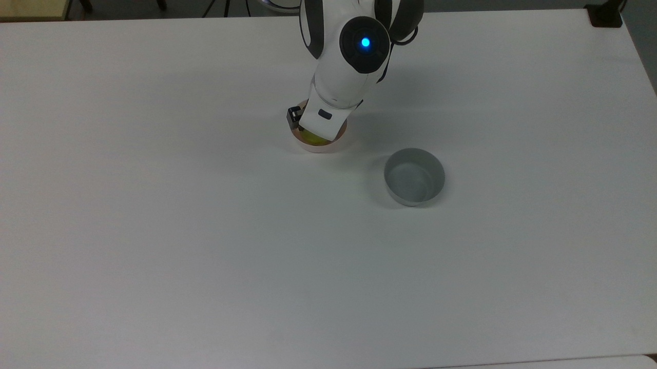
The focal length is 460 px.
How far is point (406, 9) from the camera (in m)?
0.650
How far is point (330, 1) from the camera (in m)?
0.617
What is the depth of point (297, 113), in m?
0.817
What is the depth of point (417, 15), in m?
0.663
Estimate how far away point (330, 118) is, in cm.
71.7
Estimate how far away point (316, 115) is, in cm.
71.5
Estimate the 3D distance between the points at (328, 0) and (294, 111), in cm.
23.9
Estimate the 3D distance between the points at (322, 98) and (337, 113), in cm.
3.4
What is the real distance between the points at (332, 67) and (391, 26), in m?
0.124
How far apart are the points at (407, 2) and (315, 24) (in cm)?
13.6
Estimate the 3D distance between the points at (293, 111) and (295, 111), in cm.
0.4
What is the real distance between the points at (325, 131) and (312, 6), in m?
0.186
